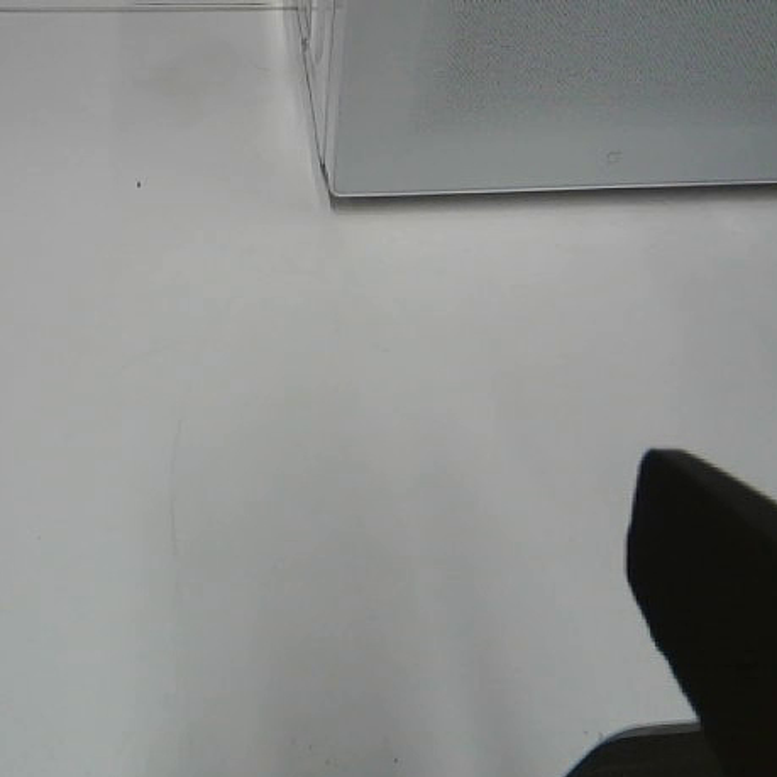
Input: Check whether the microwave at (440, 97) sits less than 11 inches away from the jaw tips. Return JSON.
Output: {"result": false}
